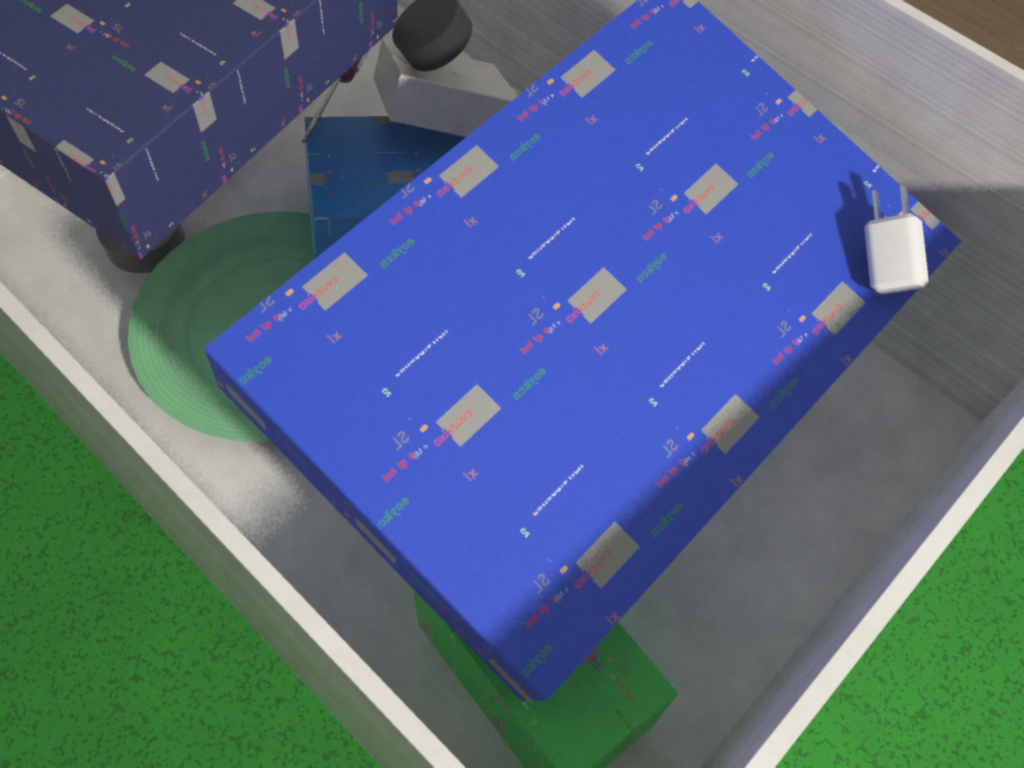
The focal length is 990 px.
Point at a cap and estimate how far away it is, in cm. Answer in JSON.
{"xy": [432, 33], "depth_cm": 57.3}
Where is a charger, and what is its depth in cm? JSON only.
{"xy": [895, 250], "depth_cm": 45.9}
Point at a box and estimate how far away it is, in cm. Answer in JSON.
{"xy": [440, 92], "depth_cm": 58.7}
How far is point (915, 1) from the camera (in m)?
2.026
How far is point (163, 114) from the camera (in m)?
0.468
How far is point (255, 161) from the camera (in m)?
0.700
